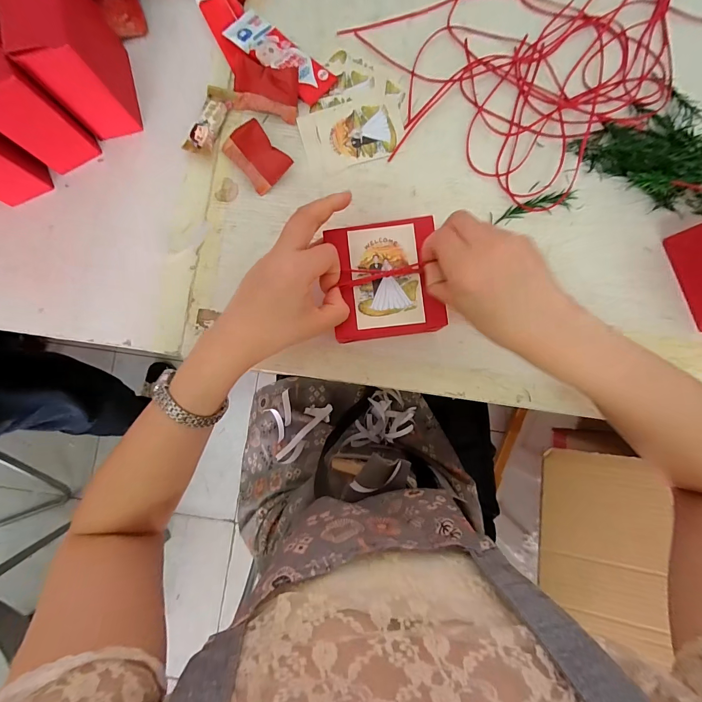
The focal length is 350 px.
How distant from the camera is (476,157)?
374mm

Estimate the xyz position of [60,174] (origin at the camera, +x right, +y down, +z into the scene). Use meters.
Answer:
(-0.314, -0.191, 0.380)

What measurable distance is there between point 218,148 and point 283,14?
0.172 m

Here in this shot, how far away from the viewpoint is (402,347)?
357 mm

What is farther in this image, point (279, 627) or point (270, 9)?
point (270, 9)

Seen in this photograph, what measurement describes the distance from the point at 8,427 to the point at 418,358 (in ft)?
2.347

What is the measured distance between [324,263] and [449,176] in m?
0.193

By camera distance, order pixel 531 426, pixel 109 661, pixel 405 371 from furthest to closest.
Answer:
pixel 531 426
pixel 405 371
pixel 109 661

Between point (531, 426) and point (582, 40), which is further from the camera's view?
point (531, 426)

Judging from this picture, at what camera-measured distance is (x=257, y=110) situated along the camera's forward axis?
0.379 metres

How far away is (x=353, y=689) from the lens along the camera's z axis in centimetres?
17.5

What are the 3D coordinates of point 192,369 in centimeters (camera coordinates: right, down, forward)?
(-12.6, 1.5, 27.9)

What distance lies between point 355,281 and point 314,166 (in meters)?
0.154

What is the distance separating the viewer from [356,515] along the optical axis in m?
0.324

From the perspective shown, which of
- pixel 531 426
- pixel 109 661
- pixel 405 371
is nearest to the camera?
pixel 109 661

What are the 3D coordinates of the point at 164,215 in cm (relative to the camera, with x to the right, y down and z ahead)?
(-19.7, -14.3, 37.1)

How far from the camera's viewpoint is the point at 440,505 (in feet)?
1.153

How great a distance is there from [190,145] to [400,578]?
1.480 ft

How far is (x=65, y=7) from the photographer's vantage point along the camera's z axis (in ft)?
0.962

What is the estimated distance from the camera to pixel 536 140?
0.372 metres

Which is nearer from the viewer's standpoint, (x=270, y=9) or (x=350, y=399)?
(x=270, y=9)

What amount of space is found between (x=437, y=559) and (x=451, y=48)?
1.654 ft

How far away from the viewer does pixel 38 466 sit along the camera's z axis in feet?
3.589
